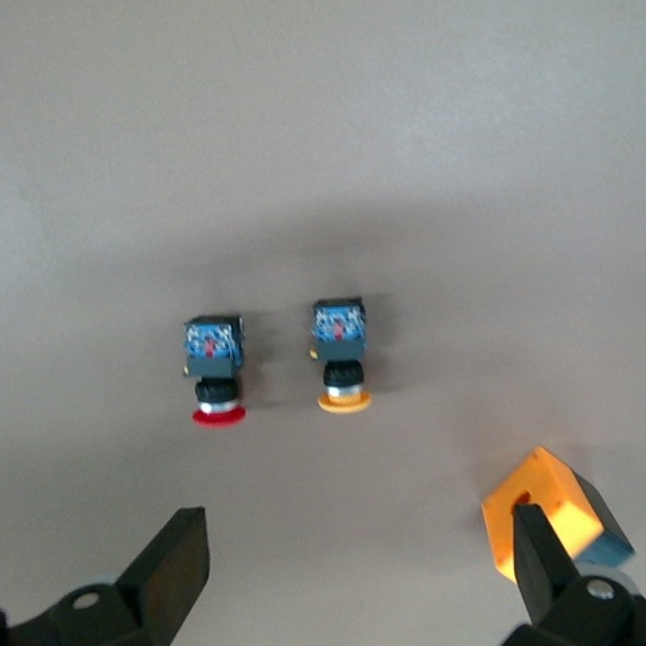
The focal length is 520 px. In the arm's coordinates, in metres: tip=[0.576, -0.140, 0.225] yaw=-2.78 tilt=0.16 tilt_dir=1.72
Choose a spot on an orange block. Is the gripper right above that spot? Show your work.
Orange block: at (545, 483)
Spot straight below the gripper: (386, 324)
Error right in the picture ≈ 0.114 m
Error up in the picture ≈ -0.111 m
Picture right, in the arm's axes = (cos(yaw), sin(yaw)) = (cos(-2.78), sin(-2.78)) = (-0.935, -0.354)
Picture up, in the arm's axes = (-sin(yaw), cos(yaw)) = (0.354, -0.935)
Move = error right * picture right + error up * picture up = 0.114 * (-0.935, -0.354) + (-0.111) * (0.354, -0.935) = (-0.146, 0.063) m
Target = tip + move = (0.576, -0.140) + (-0.146, 0.063) = (0.430, -0.077) m
Length of the move = sqrt((-0.146)^2 + 0.063^2) = 0.159 m
Lined up (within 0.02 m)? 0.159 >= 0.02, so no
